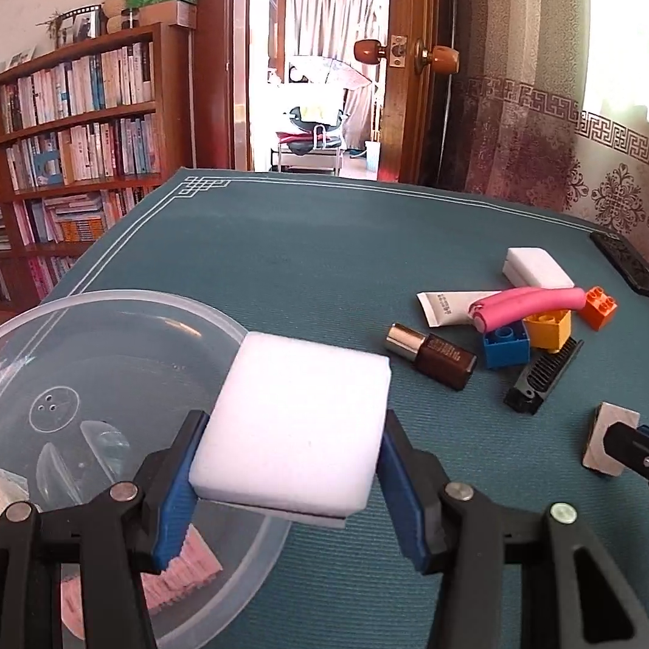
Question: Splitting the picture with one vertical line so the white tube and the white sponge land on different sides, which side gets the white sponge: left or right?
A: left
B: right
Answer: A: left

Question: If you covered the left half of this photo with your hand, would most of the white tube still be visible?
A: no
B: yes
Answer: B: yes

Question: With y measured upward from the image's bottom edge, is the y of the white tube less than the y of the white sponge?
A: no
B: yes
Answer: A: no

